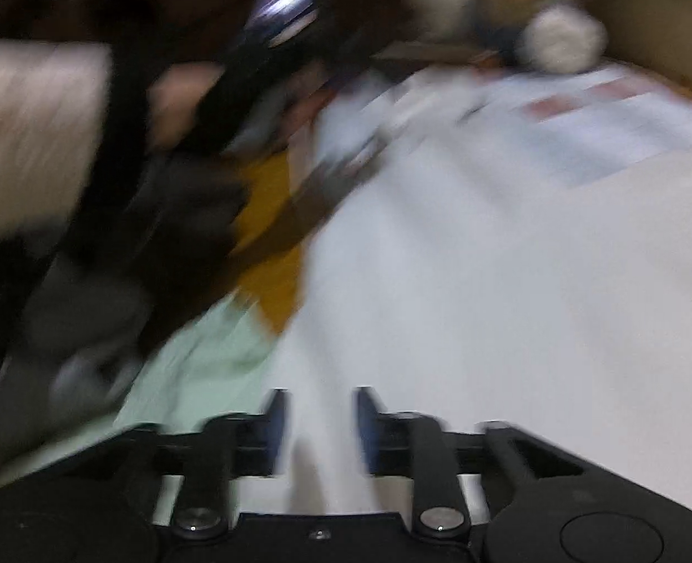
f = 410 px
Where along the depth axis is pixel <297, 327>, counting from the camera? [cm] 31.1
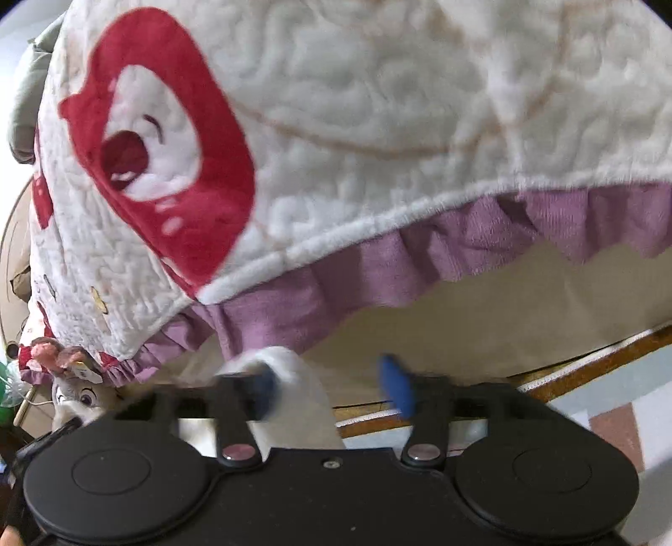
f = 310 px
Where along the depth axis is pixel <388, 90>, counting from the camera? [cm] 11.2
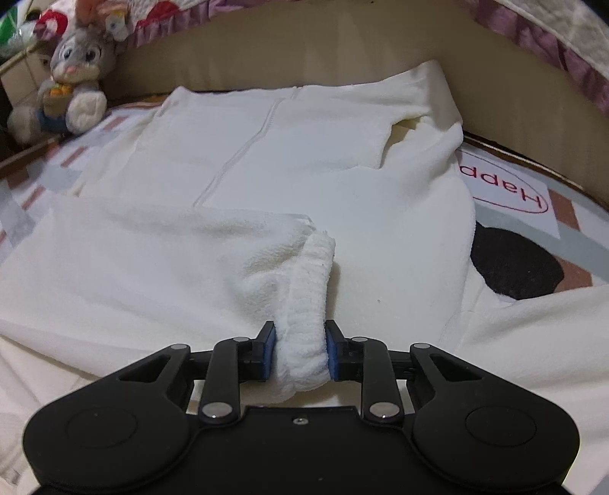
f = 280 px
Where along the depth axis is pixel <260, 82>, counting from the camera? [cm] 45.4
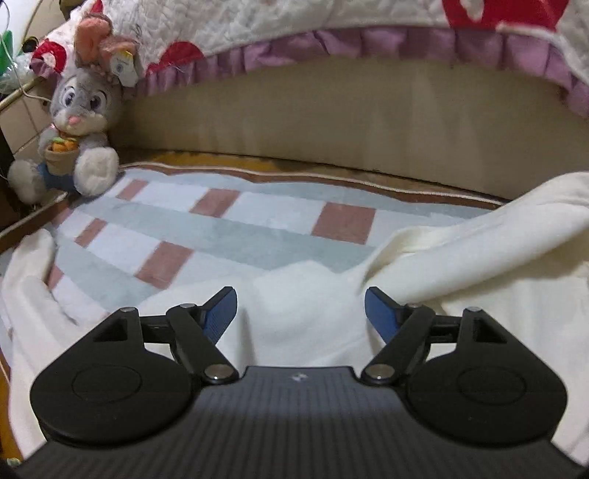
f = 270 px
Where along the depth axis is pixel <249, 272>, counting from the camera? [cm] 29.2
